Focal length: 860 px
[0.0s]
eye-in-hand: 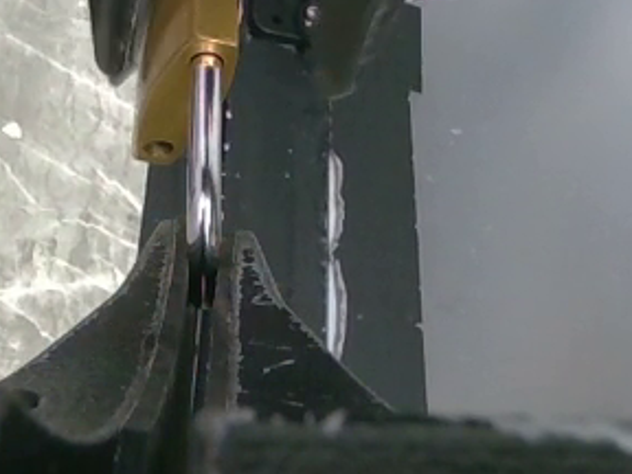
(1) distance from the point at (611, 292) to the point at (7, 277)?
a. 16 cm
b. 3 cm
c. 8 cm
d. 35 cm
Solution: d
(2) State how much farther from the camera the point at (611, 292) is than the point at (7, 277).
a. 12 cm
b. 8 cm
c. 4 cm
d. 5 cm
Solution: a
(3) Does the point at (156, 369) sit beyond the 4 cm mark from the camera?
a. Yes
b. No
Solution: a
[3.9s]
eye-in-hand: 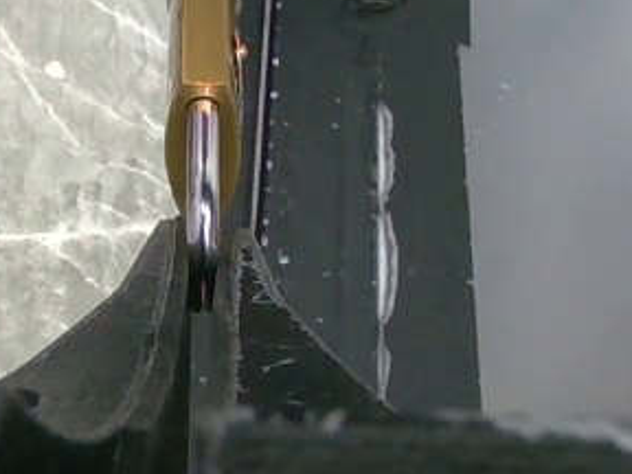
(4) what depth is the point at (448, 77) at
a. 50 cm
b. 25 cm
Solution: a
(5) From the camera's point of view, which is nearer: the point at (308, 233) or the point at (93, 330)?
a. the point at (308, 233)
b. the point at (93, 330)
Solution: b
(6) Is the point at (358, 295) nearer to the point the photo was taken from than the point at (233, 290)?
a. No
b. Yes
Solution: a
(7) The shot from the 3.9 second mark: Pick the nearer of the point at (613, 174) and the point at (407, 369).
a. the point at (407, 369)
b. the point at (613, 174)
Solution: a
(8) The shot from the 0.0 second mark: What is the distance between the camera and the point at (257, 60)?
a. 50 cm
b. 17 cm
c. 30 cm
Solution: a
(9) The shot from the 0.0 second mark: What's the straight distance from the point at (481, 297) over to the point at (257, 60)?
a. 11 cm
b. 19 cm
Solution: b
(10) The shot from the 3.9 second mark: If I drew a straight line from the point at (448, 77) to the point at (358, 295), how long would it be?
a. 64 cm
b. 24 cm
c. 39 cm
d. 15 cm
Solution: d
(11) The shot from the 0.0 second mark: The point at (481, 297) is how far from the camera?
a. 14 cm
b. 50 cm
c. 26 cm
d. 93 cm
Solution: b
